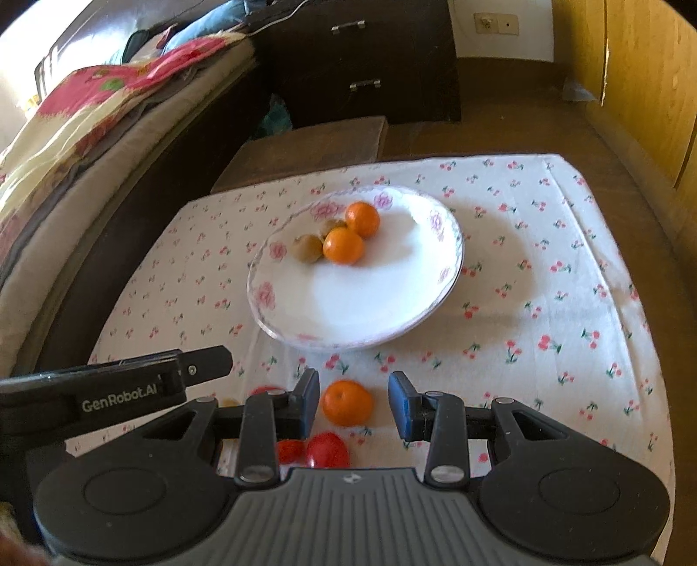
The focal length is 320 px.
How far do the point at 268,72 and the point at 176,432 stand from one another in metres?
1.049

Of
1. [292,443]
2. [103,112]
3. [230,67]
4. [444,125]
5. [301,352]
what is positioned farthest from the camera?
[444,125]

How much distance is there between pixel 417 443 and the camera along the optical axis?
0.653ft

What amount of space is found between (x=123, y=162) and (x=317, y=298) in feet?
1.395

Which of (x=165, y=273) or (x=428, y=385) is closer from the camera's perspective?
(x=428, y=385)

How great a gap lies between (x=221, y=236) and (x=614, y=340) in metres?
0.437

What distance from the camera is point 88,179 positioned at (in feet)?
1.110

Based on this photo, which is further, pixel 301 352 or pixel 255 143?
pixel 255 143

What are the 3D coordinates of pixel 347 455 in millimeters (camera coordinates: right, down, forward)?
(-3, 97, 191)

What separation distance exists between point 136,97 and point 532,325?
69.4cm

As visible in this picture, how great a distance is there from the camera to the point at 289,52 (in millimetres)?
728

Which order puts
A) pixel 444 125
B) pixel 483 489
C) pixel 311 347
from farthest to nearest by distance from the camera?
pixel 444 125 → pixel 311 347 → pixel 483 489

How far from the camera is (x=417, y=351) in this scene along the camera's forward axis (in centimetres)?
23.4

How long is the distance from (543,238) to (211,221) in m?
0.416

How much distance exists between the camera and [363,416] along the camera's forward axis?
0.668 feet

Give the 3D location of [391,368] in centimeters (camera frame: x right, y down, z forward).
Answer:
(2.9, 4.8, 23.2)

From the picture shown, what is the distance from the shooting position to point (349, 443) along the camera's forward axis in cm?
20.9

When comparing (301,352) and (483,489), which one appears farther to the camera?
(301,352)

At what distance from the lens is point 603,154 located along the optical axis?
2.175 feet

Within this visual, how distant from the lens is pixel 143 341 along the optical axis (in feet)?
1.025

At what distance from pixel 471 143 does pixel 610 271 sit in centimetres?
72.4

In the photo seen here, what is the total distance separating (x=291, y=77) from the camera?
80.2cm

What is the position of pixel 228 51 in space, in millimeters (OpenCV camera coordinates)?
(-322, -663, 617)
